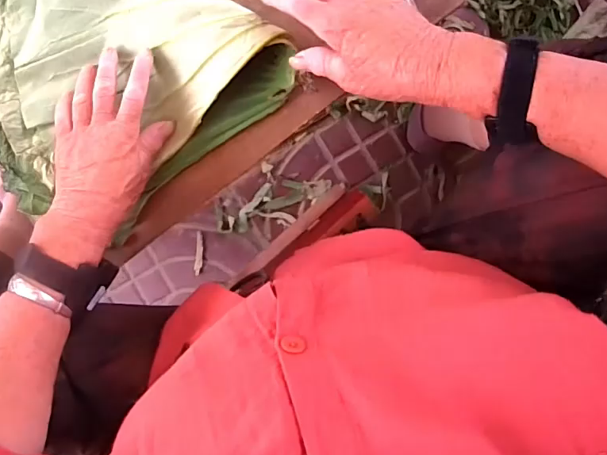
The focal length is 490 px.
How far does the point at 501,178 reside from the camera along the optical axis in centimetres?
38.5

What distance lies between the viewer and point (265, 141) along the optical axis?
41.7 cm

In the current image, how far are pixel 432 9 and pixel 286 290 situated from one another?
286mm

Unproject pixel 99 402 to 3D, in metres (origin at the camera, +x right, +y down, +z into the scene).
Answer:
(-0.168, 0.153, 0.371)

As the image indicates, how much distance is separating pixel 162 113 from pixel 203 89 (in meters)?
0.05

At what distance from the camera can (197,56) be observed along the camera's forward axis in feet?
1.23

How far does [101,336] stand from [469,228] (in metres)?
0.33

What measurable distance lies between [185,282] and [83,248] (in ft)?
1.31

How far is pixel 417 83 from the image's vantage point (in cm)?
29.5

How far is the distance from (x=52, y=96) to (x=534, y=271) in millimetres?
448

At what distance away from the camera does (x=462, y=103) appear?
28.9cm

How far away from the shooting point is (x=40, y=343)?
0.30m

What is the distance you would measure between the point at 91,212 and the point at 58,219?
1.03 inches

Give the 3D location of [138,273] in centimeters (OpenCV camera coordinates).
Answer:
(-25.2, 7.4, 72.3)

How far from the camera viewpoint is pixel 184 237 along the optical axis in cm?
71.9

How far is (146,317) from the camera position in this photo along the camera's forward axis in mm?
415

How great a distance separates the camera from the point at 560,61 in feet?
0.85

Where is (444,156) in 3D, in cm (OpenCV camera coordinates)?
(21.0, -10.1, 69.6)
